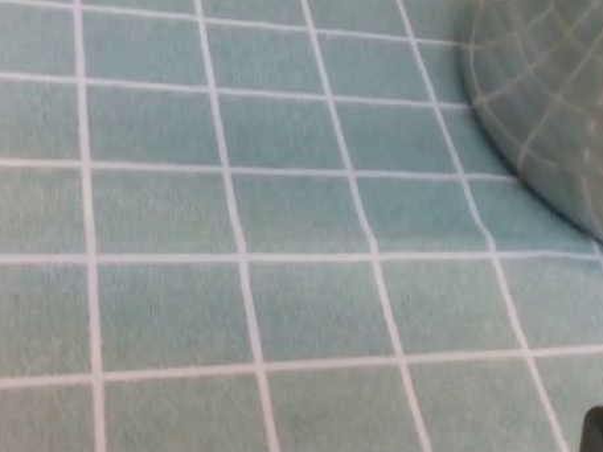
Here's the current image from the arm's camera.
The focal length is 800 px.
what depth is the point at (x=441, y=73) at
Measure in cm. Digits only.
37.0
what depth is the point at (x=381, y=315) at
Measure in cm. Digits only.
27.8
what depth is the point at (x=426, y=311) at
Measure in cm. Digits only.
28.4
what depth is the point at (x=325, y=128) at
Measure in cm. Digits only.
32.9
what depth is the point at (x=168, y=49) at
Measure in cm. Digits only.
33.4
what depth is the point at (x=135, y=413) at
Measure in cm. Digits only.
23.5
